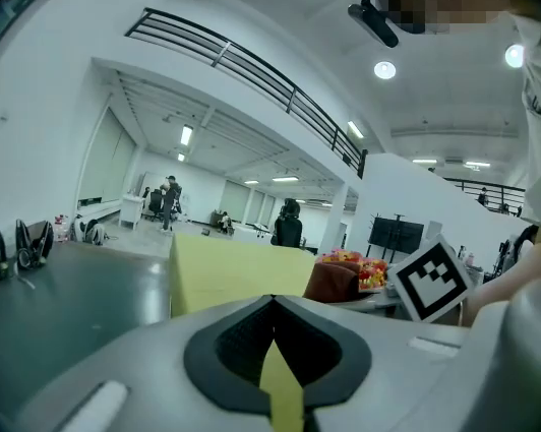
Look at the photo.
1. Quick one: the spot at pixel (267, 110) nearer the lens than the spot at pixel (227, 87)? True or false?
False
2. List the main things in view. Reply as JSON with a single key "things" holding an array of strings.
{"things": ["black gripper fingers", "pale yellow block-like object", "black-and-white square marker", "table", "people", "dark screen on a stand", "balcony railing", "ceiling lights", "reddish-brown object", "colourful red and yellow packaging"]}
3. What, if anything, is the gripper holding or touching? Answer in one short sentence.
The gripper seems to be holding or touching a pale yellow object.
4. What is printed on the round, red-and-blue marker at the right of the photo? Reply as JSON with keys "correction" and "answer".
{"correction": "The marker at the right is square and black and white, not round and red and blue.", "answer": "It has a blocky black-and-white pattern printed on it."}
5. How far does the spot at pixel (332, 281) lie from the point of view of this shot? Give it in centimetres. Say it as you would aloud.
Nineteen centimetres
